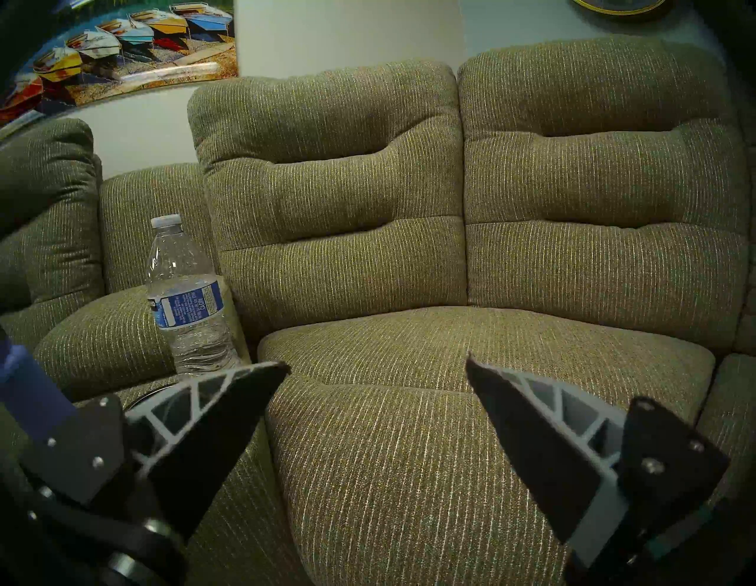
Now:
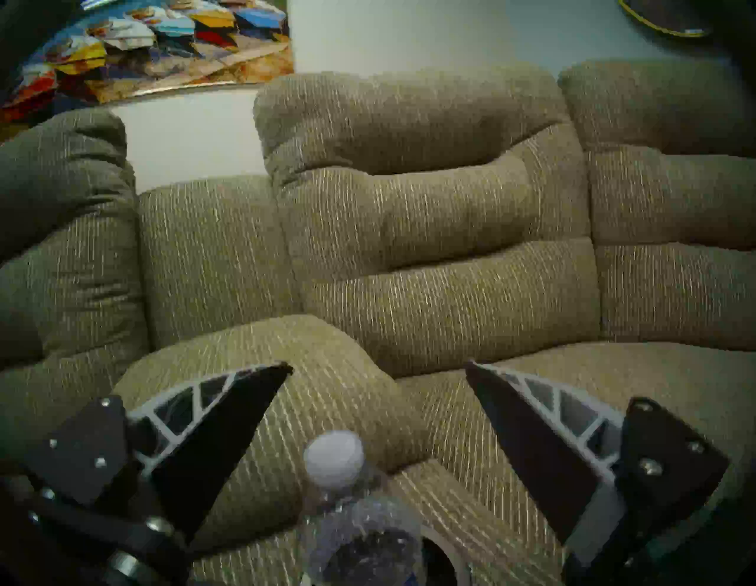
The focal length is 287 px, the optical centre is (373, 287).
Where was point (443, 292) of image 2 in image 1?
[322, 260]
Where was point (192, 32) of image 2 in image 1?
[151, 39]
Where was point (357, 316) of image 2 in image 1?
[252, 276]
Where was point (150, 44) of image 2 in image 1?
[117, 52]
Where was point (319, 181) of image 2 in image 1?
[228, 169]
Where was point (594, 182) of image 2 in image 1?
[466, 168]
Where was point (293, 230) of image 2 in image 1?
[211, 208]
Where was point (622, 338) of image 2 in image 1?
[483, 305]
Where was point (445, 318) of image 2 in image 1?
[322, 280]
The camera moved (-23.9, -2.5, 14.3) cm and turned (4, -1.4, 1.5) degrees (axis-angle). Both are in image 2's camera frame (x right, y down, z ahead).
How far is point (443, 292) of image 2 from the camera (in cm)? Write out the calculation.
Same point in image 1: (322, 260)
Lens distortion: small
With the camera's turn undone = (322, 260) rotated by (-4, 1.4, -1.5) degrees = (329, 281)
Disparity in x = 329 - 443 = -114 px
Pixels from centre = 329 - 373 = -44 px
Depth = (focal length * move right - pixels from centre * move ahead) / disparity = (287 * (-23.9) - (-44) * 14.3) / (-114) = (-6859.3 - (-629.2)) / (-114) = -6230.1 / (-114) = 54.7 cm
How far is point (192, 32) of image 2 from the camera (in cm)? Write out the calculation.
Same point in image 1: (151, 39)
Lens distortion: too large to triangulate
Depth by eye ≈ 68.4 cm
